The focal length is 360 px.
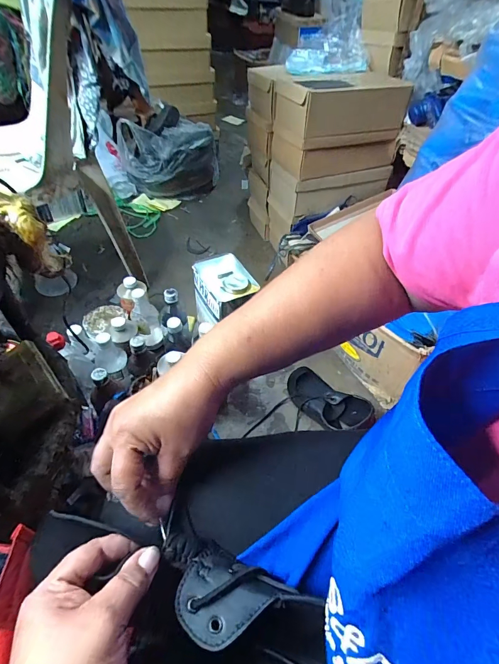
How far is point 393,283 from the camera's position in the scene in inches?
11.12

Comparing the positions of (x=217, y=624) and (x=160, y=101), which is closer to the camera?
(x=217, y=624)

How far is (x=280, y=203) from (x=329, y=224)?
16.4 cm

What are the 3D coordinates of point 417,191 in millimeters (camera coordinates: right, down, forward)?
(122, -102, 257)

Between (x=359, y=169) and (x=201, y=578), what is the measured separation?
105.7 cm

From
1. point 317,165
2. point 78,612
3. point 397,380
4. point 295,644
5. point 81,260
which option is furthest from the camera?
point 81,260

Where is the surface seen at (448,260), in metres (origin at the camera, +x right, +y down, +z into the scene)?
(0.127, -0.045, 0.226)

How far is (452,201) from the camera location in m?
0.219

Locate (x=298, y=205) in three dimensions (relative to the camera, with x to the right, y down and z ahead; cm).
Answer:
(14.1, -36.6, 102.8)

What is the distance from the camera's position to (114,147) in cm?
144.5

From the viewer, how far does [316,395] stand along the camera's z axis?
2.740 ft

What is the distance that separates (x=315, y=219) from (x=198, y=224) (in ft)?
1.629

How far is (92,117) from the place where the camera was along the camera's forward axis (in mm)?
766

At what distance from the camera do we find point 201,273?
0.807 m

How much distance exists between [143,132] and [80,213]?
382 mm

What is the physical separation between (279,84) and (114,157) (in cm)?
78.8

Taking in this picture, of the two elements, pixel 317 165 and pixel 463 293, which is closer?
pixel 463 293

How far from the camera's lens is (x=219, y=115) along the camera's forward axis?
2.063m

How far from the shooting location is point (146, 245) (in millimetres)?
1160

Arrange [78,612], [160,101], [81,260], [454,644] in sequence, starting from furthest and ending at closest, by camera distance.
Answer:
1. [160,101]
2. [81,260]
3. [78,612]
4. [454,644]

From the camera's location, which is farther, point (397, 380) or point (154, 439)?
point (397, 380)

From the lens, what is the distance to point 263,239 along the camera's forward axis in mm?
1267

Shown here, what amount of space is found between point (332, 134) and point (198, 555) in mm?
964
